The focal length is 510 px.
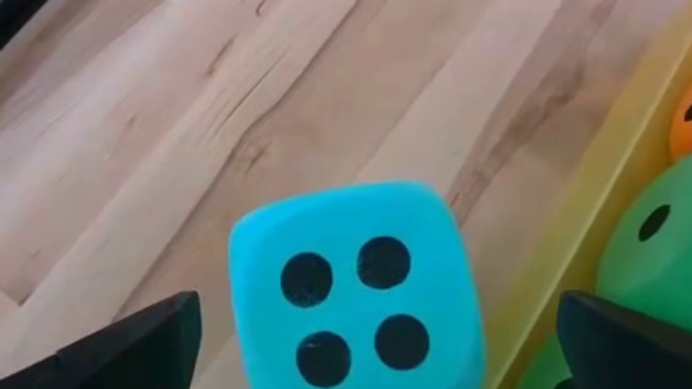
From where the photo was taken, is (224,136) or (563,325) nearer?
(563,325)

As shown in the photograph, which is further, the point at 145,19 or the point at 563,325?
the point at 145,19

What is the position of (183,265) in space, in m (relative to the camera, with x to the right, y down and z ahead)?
(-0.078, 0.034, 0.241)

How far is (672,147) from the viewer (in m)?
0.247

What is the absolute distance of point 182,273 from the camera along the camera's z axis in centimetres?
24.0

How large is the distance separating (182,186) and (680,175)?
0.221m

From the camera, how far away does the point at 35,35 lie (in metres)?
0.262

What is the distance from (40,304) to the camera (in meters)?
0.235

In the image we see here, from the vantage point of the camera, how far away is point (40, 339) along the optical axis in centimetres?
23.2

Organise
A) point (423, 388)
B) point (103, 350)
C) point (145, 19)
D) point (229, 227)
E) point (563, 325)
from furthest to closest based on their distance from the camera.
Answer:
1. point (145, 19)
2. point (229, 227)
3. point (423, 388)
4. point (563, 325)
5. point (103, 350)

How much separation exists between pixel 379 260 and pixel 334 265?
14 millimetres

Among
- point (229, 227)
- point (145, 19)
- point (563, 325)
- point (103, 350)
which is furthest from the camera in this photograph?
point (145, 19)

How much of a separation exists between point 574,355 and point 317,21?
0.215m

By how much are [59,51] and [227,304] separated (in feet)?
0.516

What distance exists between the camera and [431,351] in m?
0.159

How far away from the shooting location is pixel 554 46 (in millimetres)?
269

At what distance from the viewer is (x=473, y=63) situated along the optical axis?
0.871 ft

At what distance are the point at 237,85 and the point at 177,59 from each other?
0.112 ft

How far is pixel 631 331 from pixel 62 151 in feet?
0.836

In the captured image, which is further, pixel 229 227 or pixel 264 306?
pixel 229 227

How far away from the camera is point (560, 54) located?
26.8 centimetres

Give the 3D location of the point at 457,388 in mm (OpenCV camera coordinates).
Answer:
(35, 61, 159)

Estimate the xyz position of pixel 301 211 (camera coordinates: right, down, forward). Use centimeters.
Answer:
(-1.5, 0.6, 16.8)
